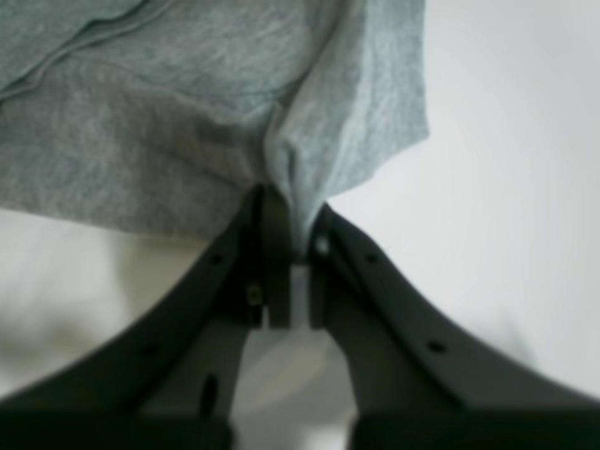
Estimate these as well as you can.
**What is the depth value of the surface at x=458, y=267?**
116 mm

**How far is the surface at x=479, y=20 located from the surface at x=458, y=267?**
99 mm

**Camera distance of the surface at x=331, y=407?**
107 mm

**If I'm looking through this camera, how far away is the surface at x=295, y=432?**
106 mm

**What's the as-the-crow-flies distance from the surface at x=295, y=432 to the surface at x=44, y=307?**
97 mm

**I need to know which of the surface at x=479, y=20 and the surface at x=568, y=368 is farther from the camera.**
The surface at x=479, y=20

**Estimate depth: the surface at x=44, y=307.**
119 mm

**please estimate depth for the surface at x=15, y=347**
115 mm

